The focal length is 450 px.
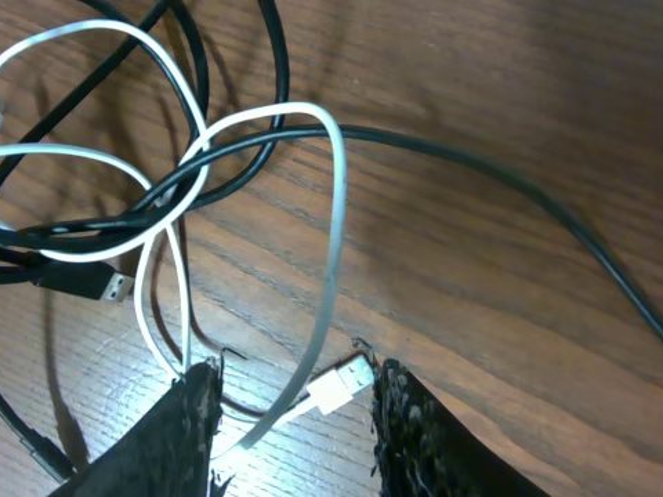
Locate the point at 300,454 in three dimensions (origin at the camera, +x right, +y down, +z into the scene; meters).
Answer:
(-0.013, 0.084, 0.181)

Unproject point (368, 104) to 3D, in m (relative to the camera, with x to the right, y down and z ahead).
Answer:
(0.014, -0.058, 0.182)

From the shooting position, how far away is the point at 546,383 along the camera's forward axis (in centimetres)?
17.8

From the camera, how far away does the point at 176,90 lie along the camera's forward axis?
17.3 centimetres

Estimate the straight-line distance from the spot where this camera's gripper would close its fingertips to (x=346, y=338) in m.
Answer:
0.088

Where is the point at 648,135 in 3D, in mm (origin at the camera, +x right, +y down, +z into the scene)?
(117, -42, 177)

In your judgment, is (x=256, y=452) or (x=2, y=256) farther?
(x=256, y=452)

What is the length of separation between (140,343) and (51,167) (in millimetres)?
87

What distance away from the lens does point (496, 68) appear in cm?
18.0

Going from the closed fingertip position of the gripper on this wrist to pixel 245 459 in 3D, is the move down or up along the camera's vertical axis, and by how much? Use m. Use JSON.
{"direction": "down", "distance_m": 0.053}

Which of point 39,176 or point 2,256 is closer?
point 2,256

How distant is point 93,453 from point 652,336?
22.9 centimetres

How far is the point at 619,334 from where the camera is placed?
0.580ft

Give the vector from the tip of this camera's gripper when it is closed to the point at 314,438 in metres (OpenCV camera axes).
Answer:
(0.002, 0.042, 0.086)

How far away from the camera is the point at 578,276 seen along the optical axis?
17.8 cm

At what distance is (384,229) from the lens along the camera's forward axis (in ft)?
0.593

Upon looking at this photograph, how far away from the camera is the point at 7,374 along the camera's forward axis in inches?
7.36

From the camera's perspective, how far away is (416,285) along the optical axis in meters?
0.180

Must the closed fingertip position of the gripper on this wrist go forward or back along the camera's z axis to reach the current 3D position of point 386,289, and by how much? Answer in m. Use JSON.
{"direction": "forward", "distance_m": 0.086}

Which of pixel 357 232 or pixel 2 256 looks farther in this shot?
pixel 357 232

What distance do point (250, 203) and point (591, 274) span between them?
0.439ft

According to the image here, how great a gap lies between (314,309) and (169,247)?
0.218ft

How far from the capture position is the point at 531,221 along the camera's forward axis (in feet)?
0.586

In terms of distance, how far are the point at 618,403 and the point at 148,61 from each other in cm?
23.1

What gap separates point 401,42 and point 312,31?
3.6cm
